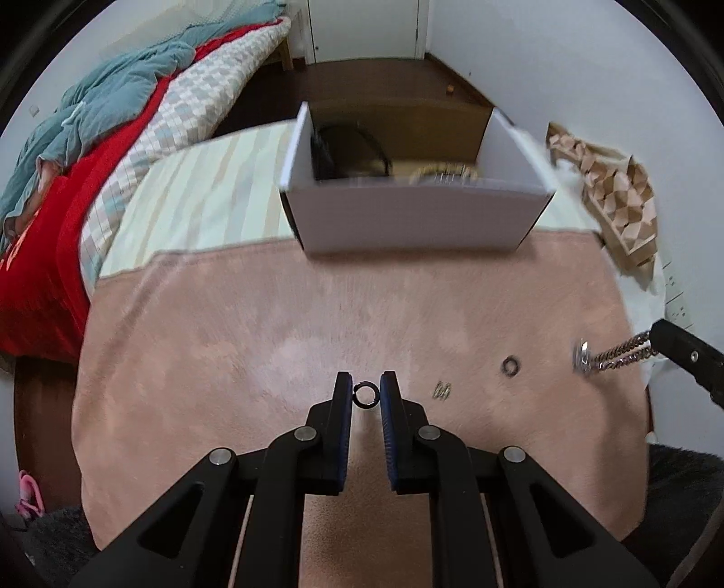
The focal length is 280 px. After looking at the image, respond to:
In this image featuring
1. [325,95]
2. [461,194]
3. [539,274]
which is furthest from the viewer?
[325,95]

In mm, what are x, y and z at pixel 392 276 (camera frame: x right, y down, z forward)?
(21, -23, 203)

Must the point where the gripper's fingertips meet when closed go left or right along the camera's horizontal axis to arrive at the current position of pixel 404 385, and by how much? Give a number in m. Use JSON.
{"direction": "right", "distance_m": 0.026}

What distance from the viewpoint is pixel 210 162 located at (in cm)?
27.4

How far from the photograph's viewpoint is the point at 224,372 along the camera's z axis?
0.175 metres

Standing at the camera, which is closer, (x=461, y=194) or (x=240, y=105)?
(x=461, y=194)

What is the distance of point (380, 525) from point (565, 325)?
20.2cm

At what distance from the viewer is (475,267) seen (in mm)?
205

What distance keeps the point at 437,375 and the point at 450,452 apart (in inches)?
4.39

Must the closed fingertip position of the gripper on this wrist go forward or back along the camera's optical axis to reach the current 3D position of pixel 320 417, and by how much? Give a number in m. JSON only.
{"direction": "back", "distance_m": 0.042}

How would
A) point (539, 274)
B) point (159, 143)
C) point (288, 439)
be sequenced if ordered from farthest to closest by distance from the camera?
point (159, 143)
point (539, 274)
point (288, 439)

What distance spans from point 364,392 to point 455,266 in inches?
4.59

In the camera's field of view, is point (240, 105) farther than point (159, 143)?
Yes

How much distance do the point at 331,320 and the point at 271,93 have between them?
1755mm

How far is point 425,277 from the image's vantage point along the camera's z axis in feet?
0.663

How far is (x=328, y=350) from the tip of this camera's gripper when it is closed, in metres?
0.056

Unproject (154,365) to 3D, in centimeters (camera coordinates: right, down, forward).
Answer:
(-16.9, 4.7, 17.4)

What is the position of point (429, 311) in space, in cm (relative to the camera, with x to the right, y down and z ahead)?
(4.6, 0.3, 19.1)

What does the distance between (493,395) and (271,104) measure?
1.654 metres

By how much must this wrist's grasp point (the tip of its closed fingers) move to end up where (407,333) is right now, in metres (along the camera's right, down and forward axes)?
(0.030, -0.017, 0.054)

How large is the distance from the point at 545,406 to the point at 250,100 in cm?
187.2

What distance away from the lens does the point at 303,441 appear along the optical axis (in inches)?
2.73

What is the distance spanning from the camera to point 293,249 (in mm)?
214

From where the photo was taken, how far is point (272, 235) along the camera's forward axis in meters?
0.221

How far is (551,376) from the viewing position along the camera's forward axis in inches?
6.62

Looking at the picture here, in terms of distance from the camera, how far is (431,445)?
2.69 inches

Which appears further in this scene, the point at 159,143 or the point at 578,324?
the point at 159,143
